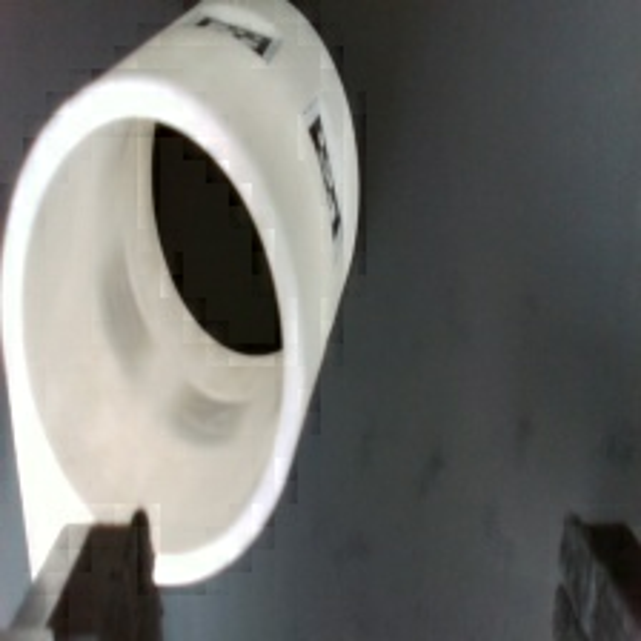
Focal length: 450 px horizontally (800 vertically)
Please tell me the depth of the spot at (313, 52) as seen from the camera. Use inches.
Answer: Around 6.2 in
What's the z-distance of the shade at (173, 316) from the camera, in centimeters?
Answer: Around 18.3 cm
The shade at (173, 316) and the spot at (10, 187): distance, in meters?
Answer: Around 0.078 m
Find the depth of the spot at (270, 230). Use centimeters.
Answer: Around 8.8 cm
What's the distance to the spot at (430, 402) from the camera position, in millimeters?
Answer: Around 202 mm
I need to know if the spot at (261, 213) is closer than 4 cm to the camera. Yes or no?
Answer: No
